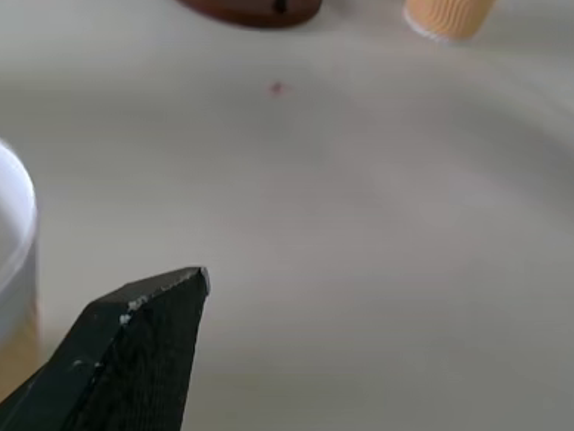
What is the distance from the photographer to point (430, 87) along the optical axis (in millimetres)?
356

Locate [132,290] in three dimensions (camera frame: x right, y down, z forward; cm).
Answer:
(-2.2, 1.1, 8.7)

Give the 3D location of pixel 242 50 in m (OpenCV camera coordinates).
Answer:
(-0.024, -0.093, 0.341)

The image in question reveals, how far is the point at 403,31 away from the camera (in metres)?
0.393

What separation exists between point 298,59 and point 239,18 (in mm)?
42

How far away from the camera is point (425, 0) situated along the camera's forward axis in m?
0.371

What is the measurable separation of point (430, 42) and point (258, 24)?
0.118m

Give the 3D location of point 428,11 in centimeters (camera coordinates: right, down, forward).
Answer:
(9.1, -13.2, 37.3)

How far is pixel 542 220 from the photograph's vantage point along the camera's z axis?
0.294 meters

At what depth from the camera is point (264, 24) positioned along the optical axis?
1.168ft

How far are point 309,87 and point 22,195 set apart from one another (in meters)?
0.209

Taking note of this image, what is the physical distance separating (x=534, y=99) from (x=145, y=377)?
35.9 cm

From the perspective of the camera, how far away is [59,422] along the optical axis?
0.060 metres

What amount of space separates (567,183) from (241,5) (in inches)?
8.48

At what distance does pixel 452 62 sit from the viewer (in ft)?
1.243

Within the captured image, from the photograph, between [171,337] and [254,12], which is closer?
[171,337]

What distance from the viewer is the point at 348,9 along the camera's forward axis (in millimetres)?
397

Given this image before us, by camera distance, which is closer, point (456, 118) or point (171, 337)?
point (171, 337)

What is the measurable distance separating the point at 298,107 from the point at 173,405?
0.809 ft

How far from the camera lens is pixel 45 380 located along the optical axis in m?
0.067
